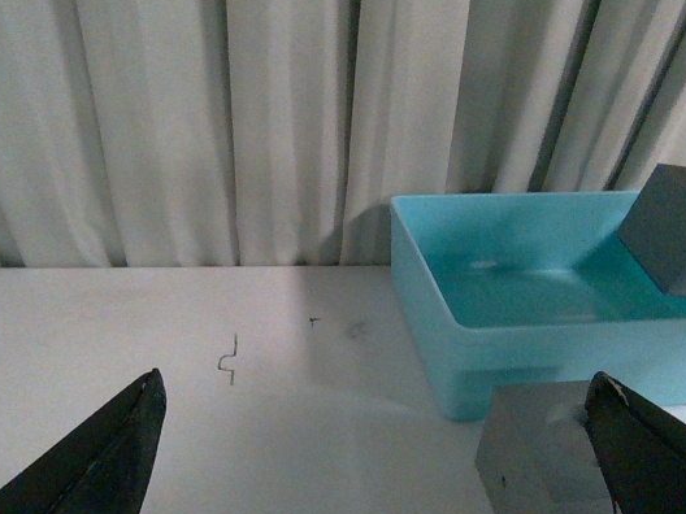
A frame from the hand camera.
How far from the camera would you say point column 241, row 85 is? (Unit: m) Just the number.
0.493
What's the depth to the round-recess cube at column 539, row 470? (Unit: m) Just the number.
0.294
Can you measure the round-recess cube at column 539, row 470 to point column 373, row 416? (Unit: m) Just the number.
0.163
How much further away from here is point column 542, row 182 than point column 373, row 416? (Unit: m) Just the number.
0.172
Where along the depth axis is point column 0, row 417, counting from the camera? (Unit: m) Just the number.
0.416
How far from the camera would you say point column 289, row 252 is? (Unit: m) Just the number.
0.620
